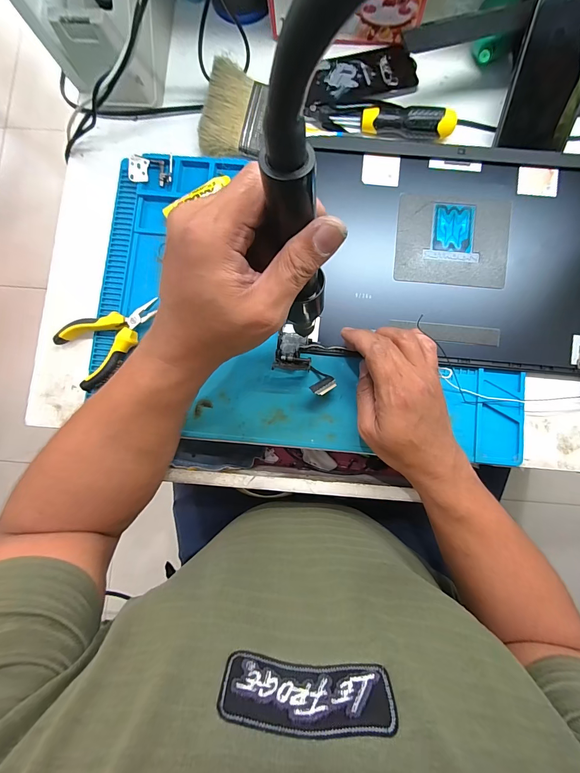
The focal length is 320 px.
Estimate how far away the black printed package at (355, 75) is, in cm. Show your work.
Edge pixels: (308, 89), (417, 66)
Physical size ≈ 13.1 cm
Size in the image = √((417 − 308)² + (89 − 66)²) = 111 px
Depth = focal length × physical size ÷ size in the image = 320 × 13.1 ÷ 111 = 37.8 cm
